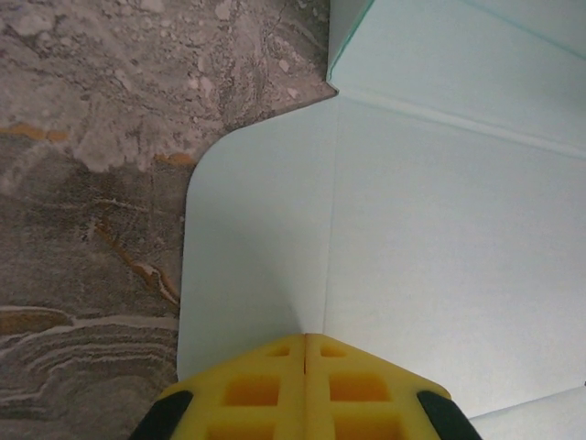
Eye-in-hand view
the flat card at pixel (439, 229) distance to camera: 11.6 cm
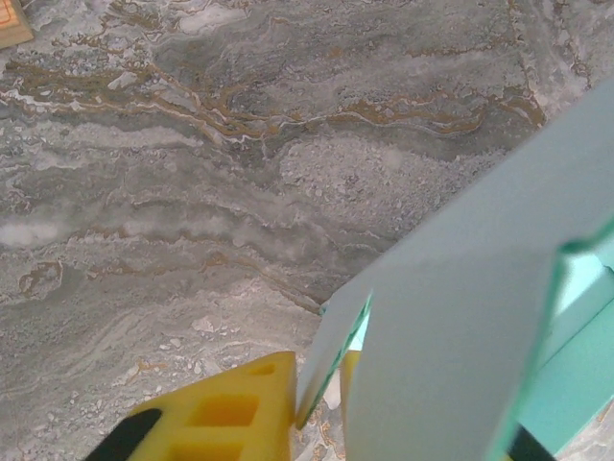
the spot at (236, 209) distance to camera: 20.4 cm
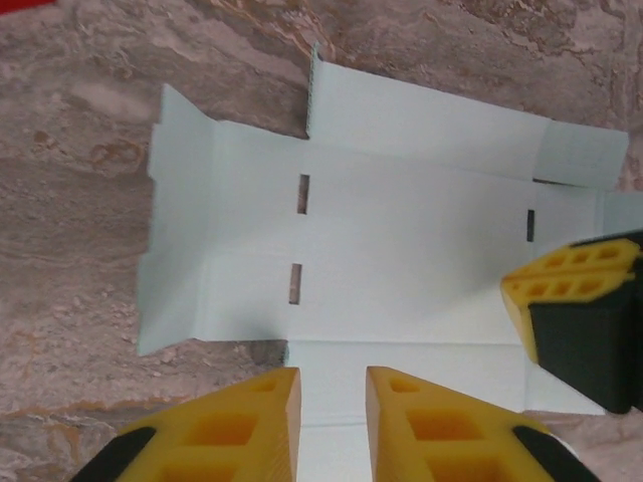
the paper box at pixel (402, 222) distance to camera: 22.1 cm
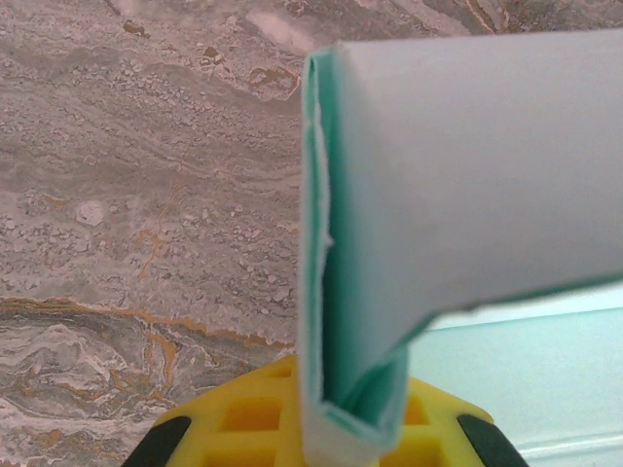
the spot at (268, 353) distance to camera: 15.3 cm
